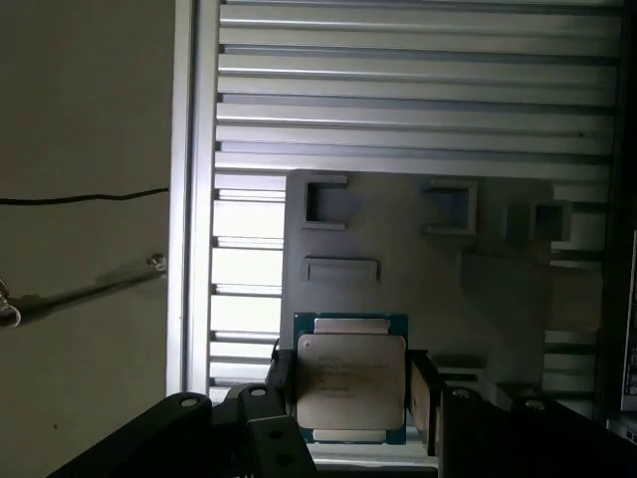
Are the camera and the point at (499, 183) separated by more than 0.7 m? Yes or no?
No.
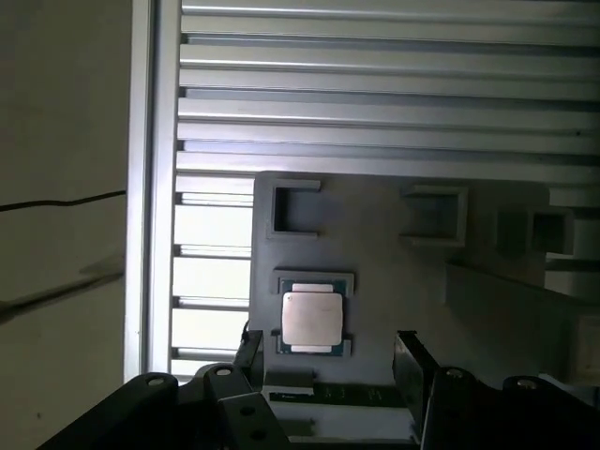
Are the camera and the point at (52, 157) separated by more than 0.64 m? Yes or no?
Yes.
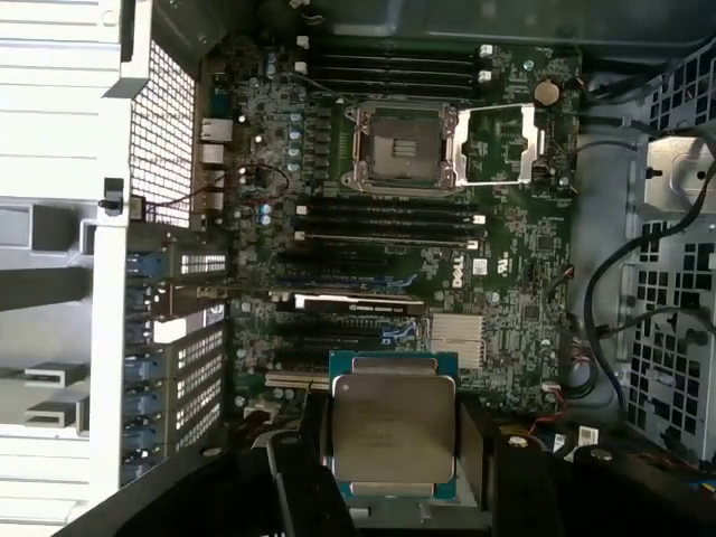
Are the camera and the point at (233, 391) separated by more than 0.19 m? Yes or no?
Yes.
